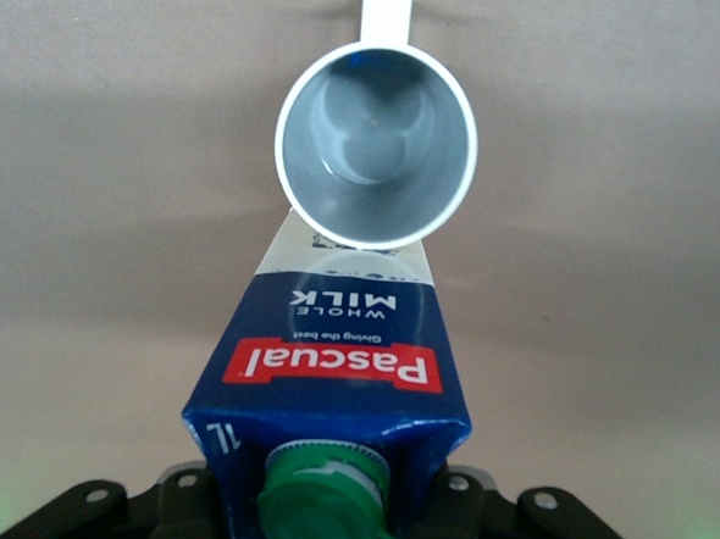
Measure the straight-line distance from the cup at pixel [376, 145] to point [371, 432]. (Unit: mm) Roughly is fine. -> 210 mm
Measure the straight-line distance from point [488, 284] to the green cap at pixel [327, 518]. (Unit: mm) Roughly is fine. -> 243 mm
Measure the straight-line distance from the milk at pixel [330, 370] to point [332, 476]. (Unit: mm) Roughly is fine. -> 27 mm
